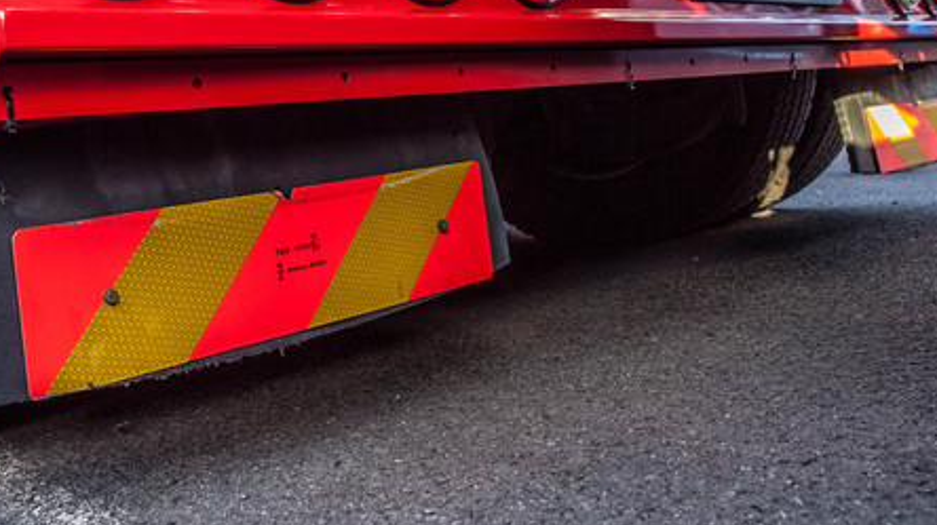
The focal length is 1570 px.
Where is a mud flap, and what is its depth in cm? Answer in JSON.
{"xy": [182, 239], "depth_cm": 154.0}
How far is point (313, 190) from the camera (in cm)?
164.4
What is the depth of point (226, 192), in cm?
159.2
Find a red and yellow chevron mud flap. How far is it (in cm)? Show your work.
Location: (241, 273)
Opposite edges: (22, 319), (486, 218)
Apparent span = sqrt((486 - 22)**2 + (319 - 218)**2) = 475 px
Actual span ~ 47.4 cm
Depth = focal length * actual span / apparent span = 1570 * 47.4 / 475 = 156.7 cm
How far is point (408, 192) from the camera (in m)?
1.723
